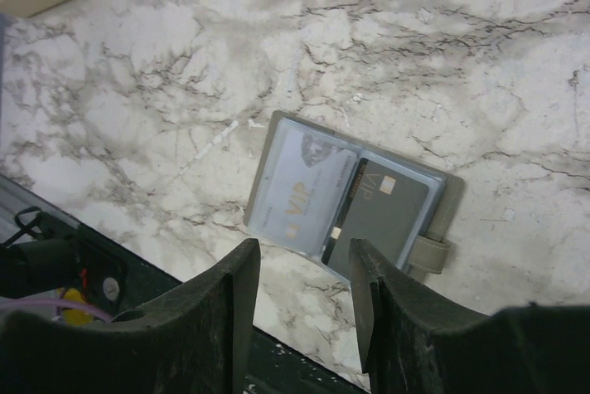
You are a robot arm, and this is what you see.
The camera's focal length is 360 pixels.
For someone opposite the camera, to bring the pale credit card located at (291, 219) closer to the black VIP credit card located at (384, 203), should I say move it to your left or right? left
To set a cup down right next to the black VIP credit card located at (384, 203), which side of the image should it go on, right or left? right
